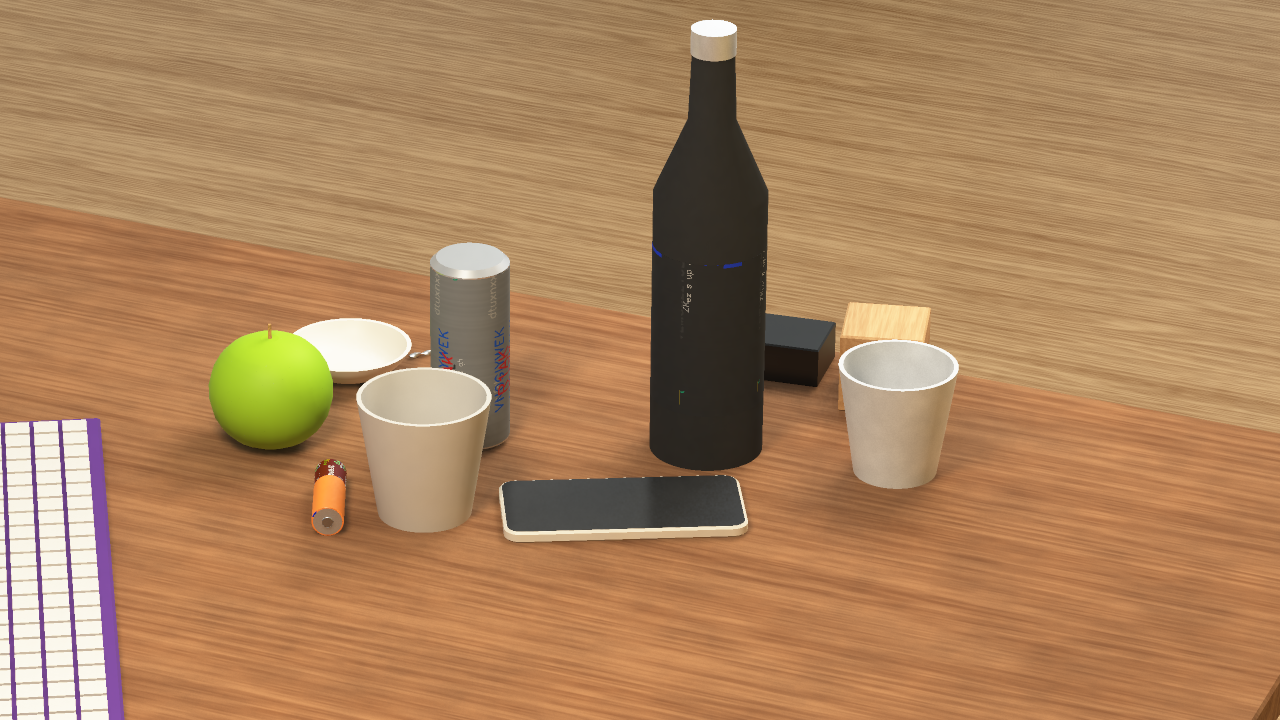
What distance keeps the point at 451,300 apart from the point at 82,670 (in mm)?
408

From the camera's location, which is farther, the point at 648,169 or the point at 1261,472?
the point at 648,169

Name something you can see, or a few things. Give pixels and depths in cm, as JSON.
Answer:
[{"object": "battery", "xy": [329, 497], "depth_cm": 324.7}, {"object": "can", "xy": [474, 324], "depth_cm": 331.0}]

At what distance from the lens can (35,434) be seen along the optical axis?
3334 mm

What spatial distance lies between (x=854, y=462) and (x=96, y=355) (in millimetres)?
549

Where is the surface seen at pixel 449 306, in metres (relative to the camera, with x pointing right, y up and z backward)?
(-0.126, 0.035, -3.307)

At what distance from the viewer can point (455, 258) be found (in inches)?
130.48

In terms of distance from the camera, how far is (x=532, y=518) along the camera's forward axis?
3.25 metres

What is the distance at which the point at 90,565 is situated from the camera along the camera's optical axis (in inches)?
124.64

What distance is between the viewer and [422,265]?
5.38 meters

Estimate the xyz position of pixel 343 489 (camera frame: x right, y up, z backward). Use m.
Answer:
(-0.193, -0.084, -3.270)

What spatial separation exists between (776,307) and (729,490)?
2.01 m

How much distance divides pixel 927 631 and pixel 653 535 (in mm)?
209

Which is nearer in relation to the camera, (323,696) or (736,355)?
(323,696)

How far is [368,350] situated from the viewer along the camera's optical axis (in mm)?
3486

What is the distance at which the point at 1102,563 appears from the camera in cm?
322.1

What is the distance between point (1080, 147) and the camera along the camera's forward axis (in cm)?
569.4
